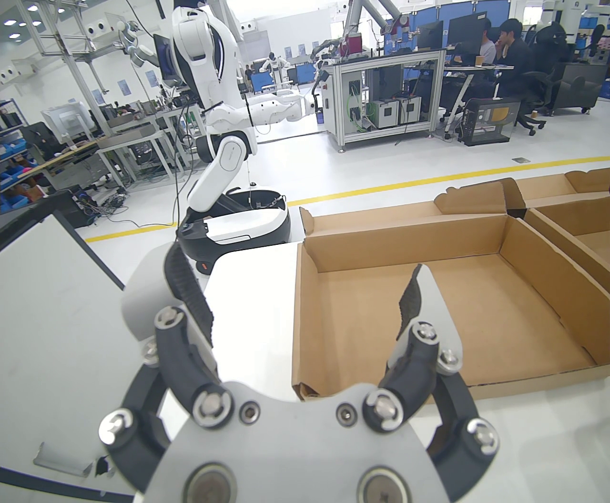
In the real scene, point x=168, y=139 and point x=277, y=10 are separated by 340 centimetres, point to point.
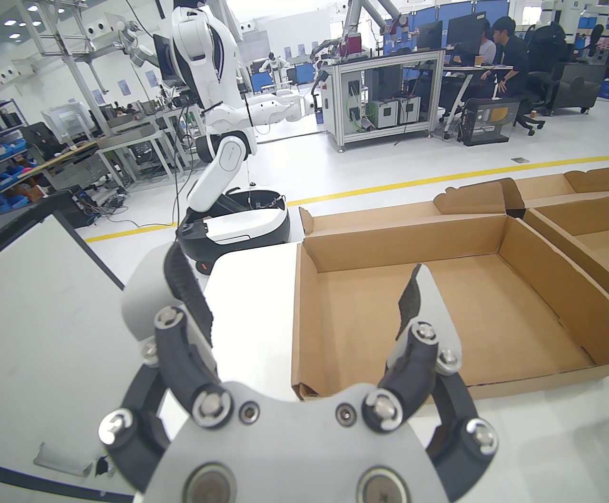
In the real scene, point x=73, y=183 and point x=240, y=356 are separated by 387 centimetres, point to point.
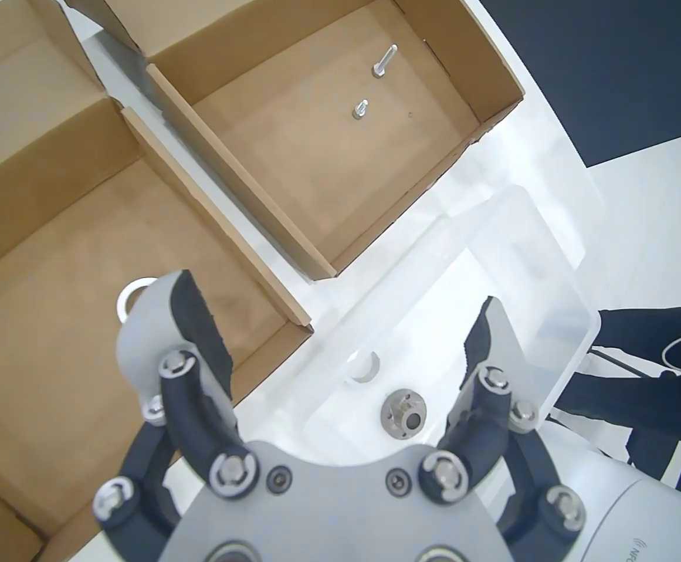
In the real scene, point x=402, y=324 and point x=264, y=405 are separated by 17 centimetres, point to point.
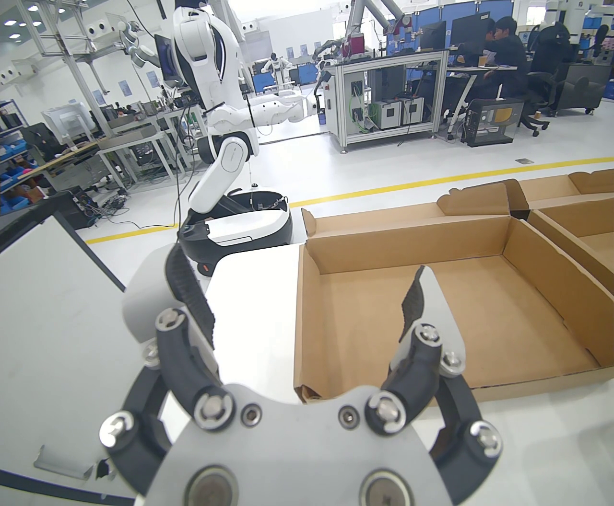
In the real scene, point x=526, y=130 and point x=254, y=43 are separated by 490 centimetres, point to point.
